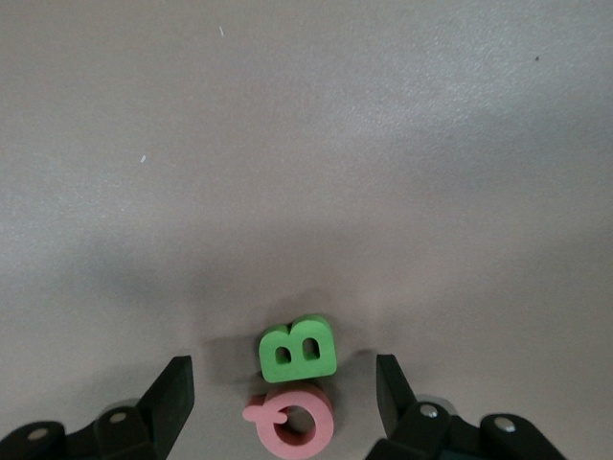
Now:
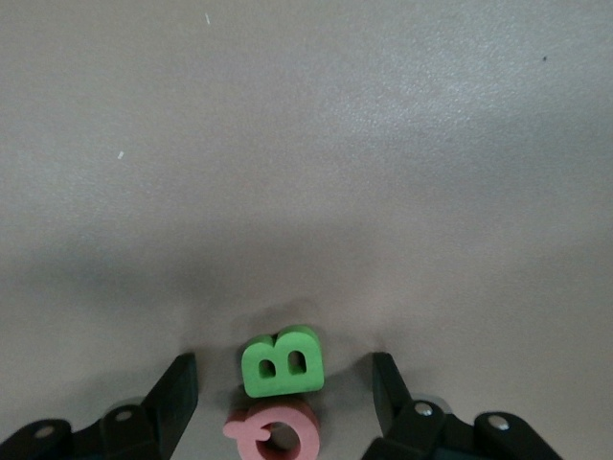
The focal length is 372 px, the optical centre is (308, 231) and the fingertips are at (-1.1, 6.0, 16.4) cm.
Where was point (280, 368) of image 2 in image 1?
[295, 354]
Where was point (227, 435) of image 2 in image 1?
[246, 419]
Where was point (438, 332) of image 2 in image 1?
[443, 318]
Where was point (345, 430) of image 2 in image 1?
[358, 413]
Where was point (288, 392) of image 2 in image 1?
[303, 377]
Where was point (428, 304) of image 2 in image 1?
[433, 292]
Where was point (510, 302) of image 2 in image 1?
[511, 289]
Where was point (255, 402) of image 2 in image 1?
[272, 387]
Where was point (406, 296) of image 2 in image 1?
[412, 285]
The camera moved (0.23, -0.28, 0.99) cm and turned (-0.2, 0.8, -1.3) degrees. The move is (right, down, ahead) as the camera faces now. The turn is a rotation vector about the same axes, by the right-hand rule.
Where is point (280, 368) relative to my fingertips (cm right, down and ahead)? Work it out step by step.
In image 1: (295, 354)
Lens distortion: small
Without the rotation = (295, 354) rotated by (0.2, -0.8, 1.3) degrees = (287, 352)
Disparity in y = 352 - 368 = -16 px
Pixels from centre = 352 - 231 = 121 px
Depth = (focal length × move down - pixels from centre × move ahead) / disparity = (372 × (-0.28) - 121 × 0.99) / (-16) = (-104.16 - 119.79) / (-16) = -223.95 / (-16) = 14.0 cm
Right of the camera = (x - centre x) × depth / focal length = (280 - 308) × 14.0 / 372 = -1.1 cm
Down from the camera = (y - centre y) × depth / focal length = (368 - 231) × 14.0 / 372 = 5.2 cm
Offset = (right, down, depth) - fingertips = (-1.1, 5.2, 14.0) - (-1.1, 6.0, 16.4) = (0.0, -0.8, -2.4) cm
Would closing now pinch that exact spot? maybe
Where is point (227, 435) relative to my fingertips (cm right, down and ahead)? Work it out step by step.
In image 1: (246, 419)
Lens distortion: small
Without the rotation = (246, 419) rotated by (0.2, -0.8, 1.3) degrees = (237, 416)
Disparity in y = 416 - 435 = -19 px
Pixels from centre = 416 - 231 = 185 px
Depth = (focal length × move down - pixels from centre × move ahead) / disparity = (372 × (-0.28) - 185 × 0.99) / (-19) = (-104.16 - 183.15) / (-19) = -287.31 / (-19) = 15.1 cm
Right of the camera = (x - centre x) × depth / focal length = (227 - 308) × 15.1 / 372 = -3.3 cm
Down from the camera = (y - centre y) × depth / focal length = (435 - 231) × 15.1 / 372 = 8.3 cm
Offset = (right, down, depth) - fingertips = (-3.3, 8.3, 15.1) - (-1.1, 6.0, 16.4) = (-2.2, 2.3, -1.3) cm
Would closing now pinch that exact spot? no
